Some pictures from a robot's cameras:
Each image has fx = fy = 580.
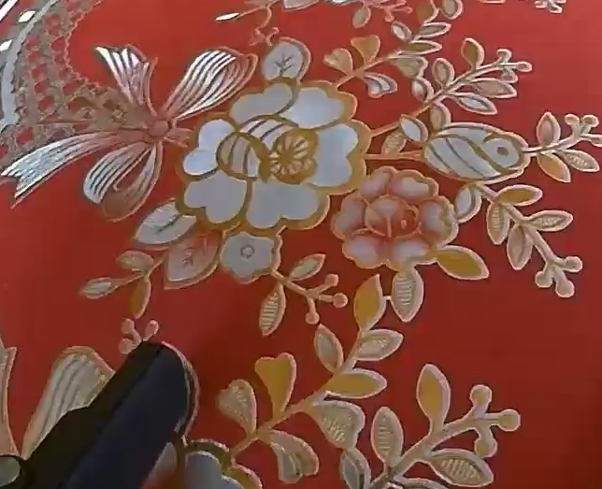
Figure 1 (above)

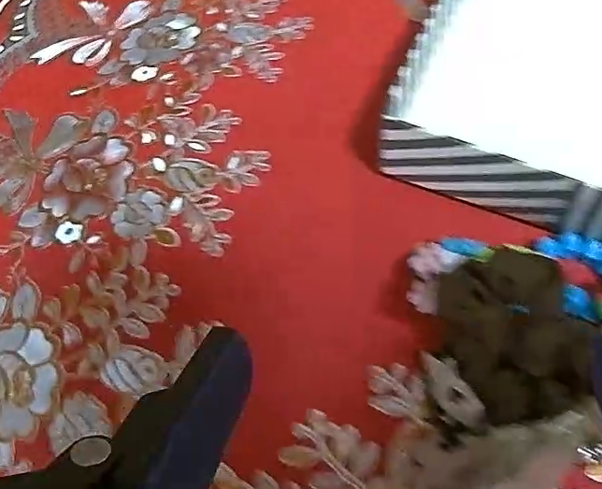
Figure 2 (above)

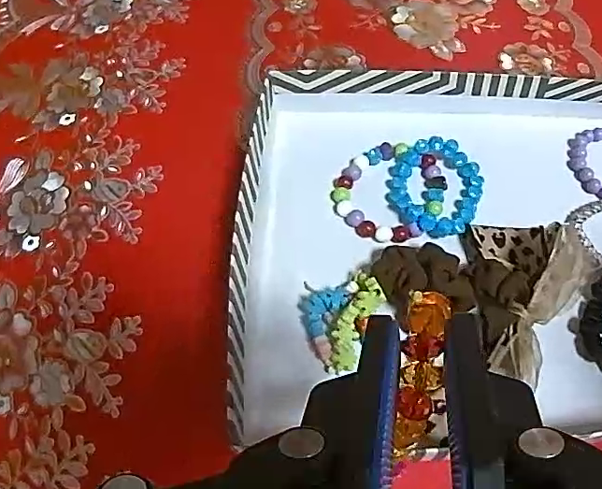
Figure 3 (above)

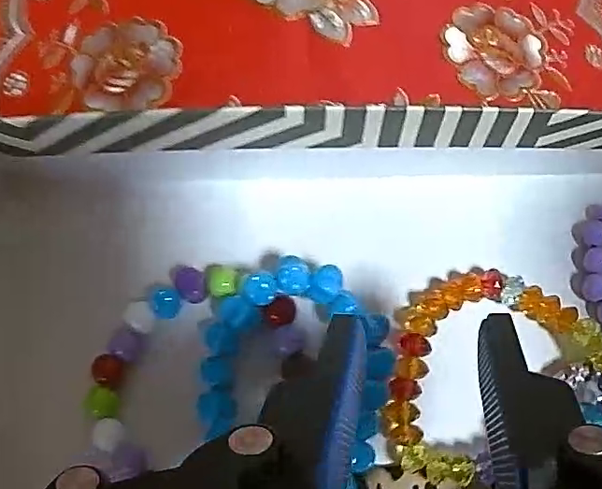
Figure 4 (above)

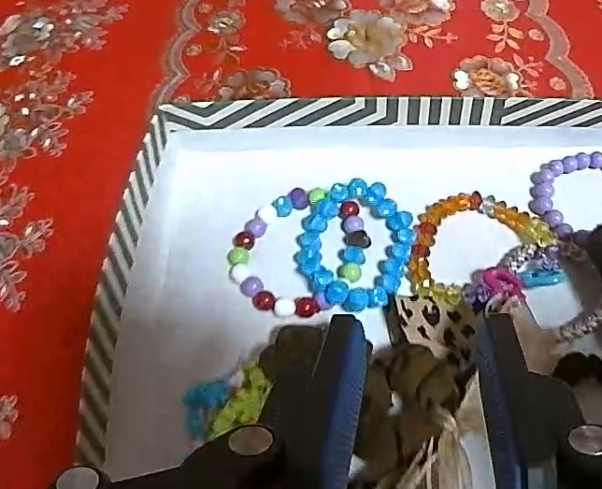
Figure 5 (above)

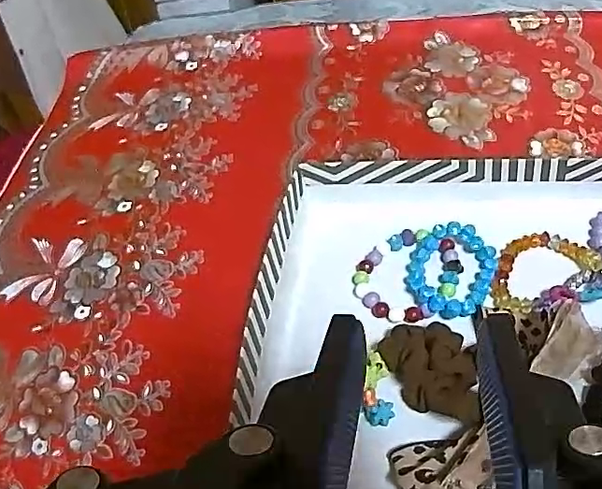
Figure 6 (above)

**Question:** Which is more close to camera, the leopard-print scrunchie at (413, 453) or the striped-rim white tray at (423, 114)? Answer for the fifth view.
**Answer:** the leopard-print scrunchie

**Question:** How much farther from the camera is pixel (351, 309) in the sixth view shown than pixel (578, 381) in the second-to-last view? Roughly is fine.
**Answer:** 5 inches

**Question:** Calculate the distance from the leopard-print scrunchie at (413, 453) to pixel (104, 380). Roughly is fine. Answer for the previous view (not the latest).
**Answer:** about 5 inches

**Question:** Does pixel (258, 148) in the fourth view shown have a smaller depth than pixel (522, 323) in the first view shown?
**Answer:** no

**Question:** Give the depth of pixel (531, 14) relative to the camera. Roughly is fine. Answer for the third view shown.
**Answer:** about 17 inches

